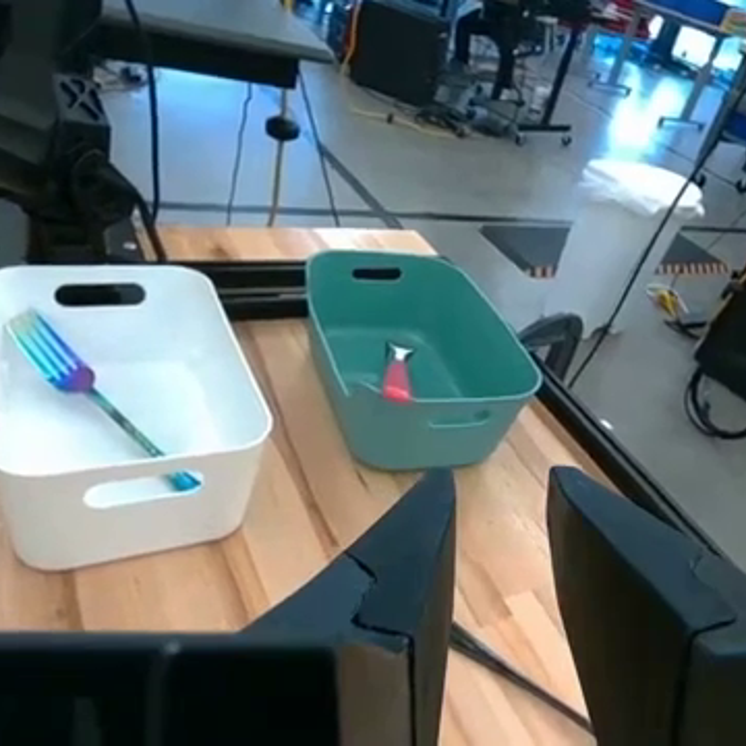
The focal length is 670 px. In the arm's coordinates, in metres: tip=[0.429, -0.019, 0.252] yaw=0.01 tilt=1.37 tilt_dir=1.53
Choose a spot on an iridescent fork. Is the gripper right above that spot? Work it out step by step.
Iridescent fork: at (98, 398)
Spot straight below the gripper: below the image
Offset right in the image: about -0.190 m
Offset up in the image: about 0.280 m
Image right, in the arm's axes = (cos(yaw), sin(yaw)) = (cos(0.01), sin(0.01)) = (1.000, 0.010)
Image up, in the arm's axes = (-sin(yaw), cos(yaw)) = (-0.010, 1.000)
Move = offset right * image right + offset up * image up = -0.190 * (1.000, 0.010) + 0.280 * (-0.010, 1.000) = (-0.193, 0.278) m
Target = tip + move = (0.429, -0.019) + (-0.193, 0.278) = (0.236, 0.259) m
Length of the move = sqrt((-0.193)^2 + 0.278^2) = 0.338 m
Lined up (within 0.02 m)? 0.338 >= 0.02, so no
